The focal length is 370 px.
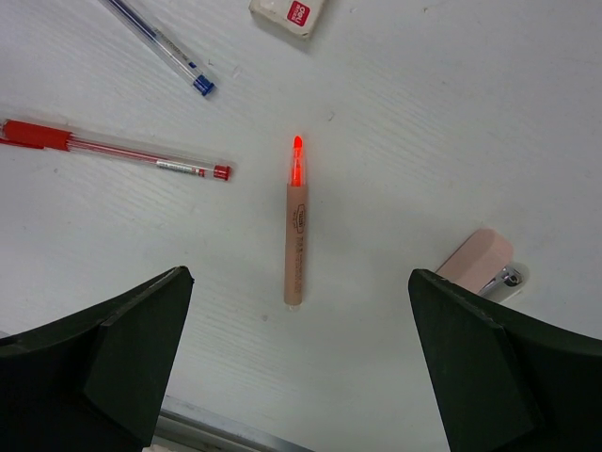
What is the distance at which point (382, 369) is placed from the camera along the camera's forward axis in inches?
10.19

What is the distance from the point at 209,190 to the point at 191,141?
0.028 metres

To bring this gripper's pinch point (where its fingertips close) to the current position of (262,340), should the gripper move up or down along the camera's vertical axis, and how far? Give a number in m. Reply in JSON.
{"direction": "down", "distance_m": 0.056}

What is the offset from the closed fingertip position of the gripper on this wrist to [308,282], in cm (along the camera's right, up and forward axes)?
(0.7, -1.5, 8.2)

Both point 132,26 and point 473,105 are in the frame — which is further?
point 473,105

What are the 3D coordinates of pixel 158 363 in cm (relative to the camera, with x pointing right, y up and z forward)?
(-4.5, -4.5, 11.8)

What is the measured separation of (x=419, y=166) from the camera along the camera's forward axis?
0.207 metres

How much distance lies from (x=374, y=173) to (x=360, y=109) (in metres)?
0.036

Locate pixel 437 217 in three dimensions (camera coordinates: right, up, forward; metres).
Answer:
(0.083, 0.004, 0.219)

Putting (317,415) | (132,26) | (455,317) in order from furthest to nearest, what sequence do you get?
1. (317,415)
2. (132,26)
3. (455,317)

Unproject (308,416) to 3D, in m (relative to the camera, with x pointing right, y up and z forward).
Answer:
(0.008, -0.142, 0.273)

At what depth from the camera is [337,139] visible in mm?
200

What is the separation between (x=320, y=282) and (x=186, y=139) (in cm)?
11.4

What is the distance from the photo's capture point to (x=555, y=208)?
21.9cm

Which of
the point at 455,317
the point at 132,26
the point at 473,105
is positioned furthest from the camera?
the point at 473,105

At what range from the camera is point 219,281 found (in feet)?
0.749

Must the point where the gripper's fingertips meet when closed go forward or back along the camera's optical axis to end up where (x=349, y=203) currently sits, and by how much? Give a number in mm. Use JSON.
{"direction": "forward", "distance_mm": 64}

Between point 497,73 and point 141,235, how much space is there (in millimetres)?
214

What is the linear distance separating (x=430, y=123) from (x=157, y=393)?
0.178 meters

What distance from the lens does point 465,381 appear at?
98 millimetres

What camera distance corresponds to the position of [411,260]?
0.749 feet

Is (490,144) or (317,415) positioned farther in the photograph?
(317,415)

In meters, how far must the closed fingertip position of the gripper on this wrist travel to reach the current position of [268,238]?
0.073

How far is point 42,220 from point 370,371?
228 mm

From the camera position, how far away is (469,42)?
18.5 centimetres

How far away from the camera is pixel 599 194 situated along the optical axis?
21.7 centimetres

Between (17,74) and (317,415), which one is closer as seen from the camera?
(17,74)
